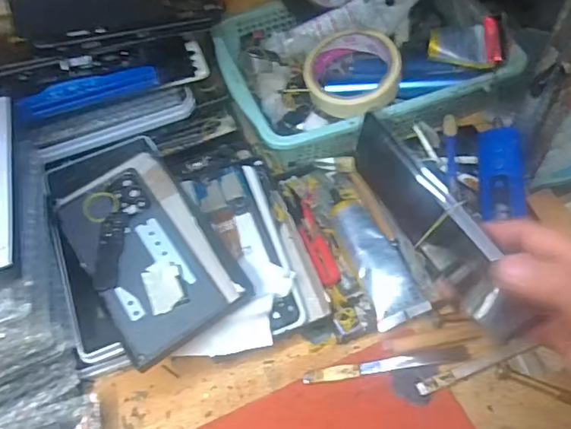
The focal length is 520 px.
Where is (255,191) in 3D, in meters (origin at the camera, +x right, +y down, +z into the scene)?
(-0.027, -0.021, 0.474)

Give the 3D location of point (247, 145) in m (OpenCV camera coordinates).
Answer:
(-0.038, -0.070, 0.534)

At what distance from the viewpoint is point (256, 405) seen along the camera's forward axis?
1.306ft

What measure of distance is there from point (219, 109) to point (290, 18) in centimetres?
12.3

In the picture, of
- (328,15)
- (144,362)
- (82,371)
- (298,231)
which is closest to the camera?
(144,362)

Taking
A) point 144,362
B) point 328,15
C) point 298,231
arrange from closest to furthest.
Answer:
point 144,362 < point 298,231 < point 328,15

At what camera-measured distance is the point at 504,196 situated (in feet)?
1.416

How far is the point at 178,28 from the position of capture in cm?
45.1

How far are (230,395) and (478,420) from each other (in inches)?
7.34

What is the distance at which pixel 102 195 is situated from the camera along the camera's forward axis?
43.8 centimetres

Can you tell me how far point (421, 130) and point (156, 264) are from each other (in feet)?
0.918

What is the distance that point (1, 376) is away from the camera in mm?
363

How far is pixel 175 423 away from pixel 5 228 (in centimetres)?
19.1

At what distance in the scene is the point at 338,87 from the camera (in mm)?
514

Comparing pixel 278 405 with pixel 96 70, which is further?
pixel 96 70

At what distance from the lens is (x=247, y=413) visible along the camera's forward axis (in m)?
0.395

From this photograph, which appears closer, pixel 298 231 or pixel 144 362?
pixel 144 362

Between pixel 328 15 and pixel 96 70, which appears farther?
pixel 328 15

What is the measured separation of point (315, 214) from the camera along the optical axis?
0.492 metres

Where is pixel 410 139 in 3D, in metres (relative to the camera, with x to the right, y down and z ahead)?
(0.120, -0.072, 0.506)

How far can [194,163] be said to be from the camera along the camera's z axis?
51.6 cm

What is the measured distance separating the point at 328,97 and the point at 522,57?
0.606 ft

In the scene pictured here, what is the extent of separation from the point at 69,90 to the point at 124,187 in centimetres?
9.5
